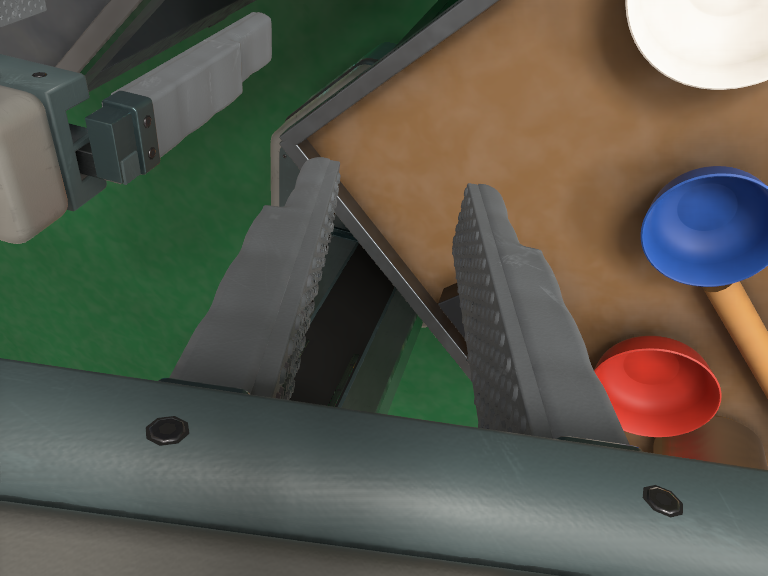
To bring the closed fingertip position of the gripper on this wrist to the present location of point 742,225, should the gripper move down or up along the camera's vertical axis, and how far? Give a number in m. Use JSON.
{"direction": "up", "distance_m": 0.027}

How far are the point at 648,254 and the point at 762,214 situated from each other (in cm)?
9.5

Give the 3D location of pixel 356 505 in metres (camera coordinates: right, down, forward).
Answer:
(-0.003, 0.023, 0.067)

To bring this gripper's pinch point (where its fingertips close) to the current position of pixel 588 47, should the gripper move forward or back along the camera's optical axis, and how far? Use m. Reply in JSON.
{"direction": "forward", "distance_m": 0.301}

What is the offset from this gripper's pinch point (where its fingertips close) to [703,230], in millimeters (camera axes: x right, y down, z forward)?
(280, -24, 356)

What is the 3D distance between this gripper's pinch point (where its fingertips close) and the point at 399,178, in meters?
0.43

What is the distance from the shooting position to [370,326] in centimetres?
113.7

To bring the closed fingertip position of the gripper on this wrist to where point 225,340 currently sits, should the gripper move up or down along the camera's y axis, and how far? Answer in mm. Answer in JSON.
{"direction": "down", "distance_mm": 36}

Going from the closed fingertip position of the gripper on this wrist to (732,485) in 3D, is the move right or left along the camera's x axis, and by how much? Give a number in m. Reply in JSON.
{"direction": "right", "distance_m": 0.039}

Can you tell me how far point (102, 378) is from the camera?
0.08 metres

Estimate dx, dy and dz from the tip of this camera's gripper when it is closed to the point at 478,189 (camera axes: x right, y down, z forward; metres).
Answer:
(0.025, -0.004, -0.010)

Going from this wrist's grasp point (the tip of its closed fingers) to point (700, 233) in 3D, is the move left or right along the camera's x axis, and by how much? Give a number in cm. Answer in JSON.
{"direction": "right", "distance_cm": 27.8}

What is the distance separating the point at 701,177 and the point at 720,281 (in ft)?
0.34

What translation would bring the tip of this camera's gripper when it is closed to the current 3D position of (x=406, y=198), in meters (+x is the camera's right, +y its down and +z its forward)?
(0.018, -0.064, 0.436)

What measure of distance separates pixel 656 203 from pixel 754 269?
103 millimetres

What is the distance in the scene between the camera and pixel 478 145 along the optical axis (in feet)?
1.92

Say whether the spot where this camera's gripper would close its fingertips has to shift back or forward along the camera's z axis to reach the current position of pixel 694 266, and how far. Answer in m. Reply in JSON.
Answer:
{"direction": "forward", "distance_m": 0.353}

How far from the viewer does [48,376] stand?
7.6cm

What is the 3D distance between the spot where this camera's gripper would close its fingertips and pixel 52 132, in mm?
121

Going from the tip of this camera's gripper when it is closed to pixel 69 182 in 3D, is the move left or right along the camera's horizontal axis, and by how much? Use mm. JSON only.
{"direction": "left", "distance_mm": 119}
